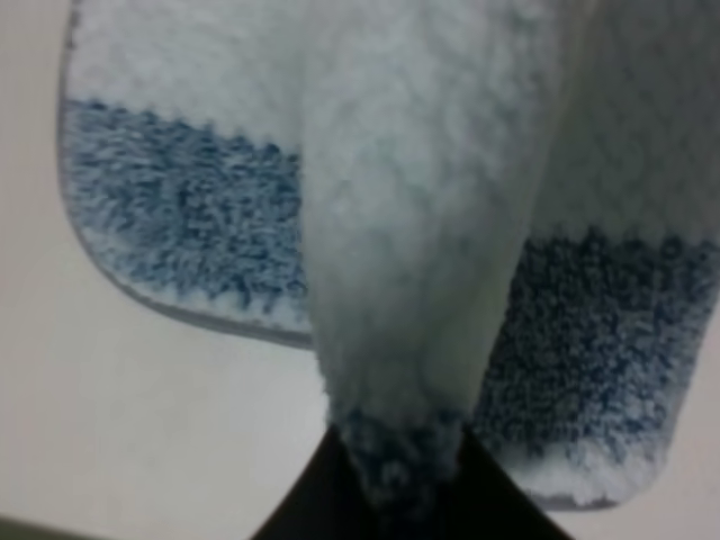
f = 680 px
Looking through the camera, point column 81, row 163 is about 0.192 m away.
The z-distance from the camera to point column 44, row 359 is 0.216 m.
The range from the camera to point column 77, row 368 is 0.215 m.
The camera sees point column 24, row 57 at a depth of 0.195 m.
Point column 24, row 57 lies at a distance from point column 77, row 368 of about 0.093 m.
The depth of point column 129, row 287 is 0.201 m.
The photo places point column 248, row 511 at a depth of 0.215 m.
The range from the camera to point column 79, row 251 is 0.205 m.
